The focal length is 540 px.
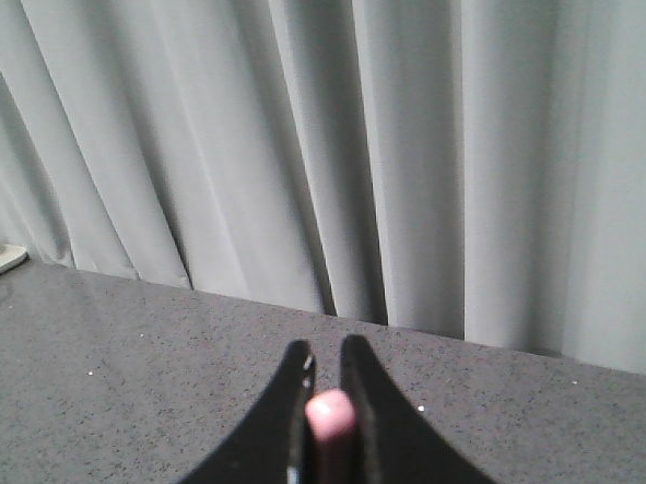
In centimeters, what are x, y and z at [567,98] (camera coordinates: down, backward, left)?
(-11.4, -43.0, -19.6)

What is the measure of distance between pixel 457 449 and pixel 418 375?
0.295 feet

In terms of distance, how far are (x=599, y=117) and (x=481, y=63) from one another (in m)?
0.100

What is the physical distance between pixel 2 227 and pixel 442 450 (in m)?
0.985

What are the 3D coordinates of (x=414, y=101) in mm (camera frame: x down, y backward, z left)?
(-124, -472, -81)

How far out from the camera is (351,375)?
0.095m

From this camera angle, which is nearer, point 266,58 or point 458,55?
point 458,55

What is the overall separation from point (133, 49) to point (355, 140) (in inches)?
10.34

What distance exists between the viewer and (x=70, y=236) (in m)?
0.783

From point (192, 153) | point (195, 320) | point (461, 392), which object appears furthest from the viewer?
point (195, 320)

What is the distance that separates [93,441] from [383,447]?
1.592 feet

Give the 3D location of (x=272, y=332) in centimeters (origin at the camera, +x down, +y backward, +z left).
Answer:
(10.0, -59.5, 5.5)

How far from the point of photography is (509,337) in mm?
524

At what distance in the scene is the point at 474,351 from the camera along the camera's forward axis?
1.693 feet

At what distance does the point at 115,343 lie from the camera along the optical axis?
0.624 m

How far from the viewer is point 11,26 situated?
24.31 inches

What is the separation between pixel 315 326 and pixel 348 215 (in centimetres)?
13.1

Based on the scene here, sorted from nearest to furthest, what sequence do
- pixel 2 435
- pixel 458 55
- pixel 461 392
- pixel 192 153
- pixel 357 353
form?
pixel 357 353 → pixel 458 55 → pixel 461 392 → pixel 2 435 → pixel 192 153

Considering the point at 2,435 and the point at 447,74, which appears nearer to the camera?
the point at 447,74

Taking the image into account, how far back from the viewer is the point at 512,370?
0.486m

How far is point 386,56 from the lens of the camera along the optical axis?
45.1cm

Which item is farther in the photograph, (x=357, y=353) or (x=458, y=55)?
(x=458, y=55)

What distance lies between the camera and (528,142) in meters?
0.444
